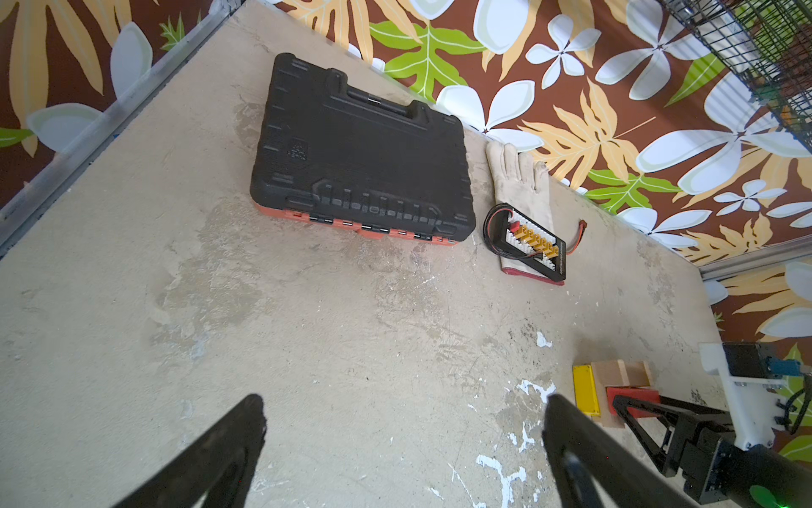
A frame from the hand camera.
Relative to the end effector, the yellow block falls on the right.
